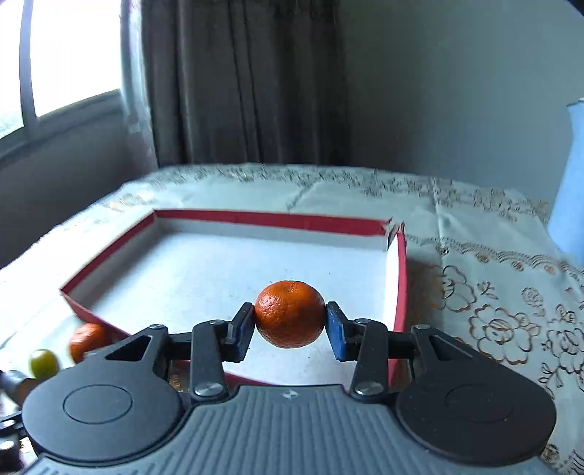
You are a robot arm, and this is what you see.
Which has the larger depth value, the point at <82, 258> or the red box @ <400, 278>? Probably the point at <82, 258>.
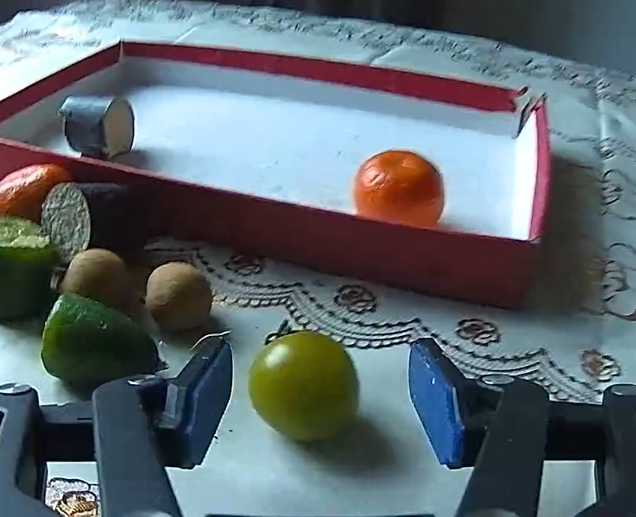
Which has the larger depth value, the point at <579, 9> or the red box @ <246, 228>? Probably the point at <579, 9>.
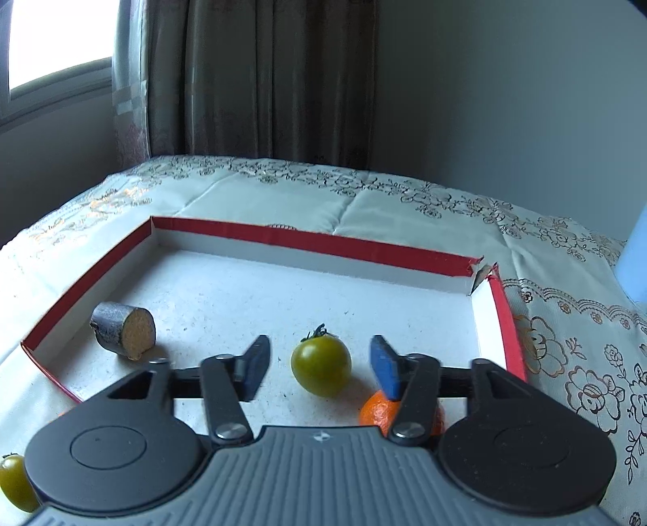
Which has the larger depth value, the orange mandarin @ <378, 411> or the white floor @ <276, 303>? Probably the white floor.
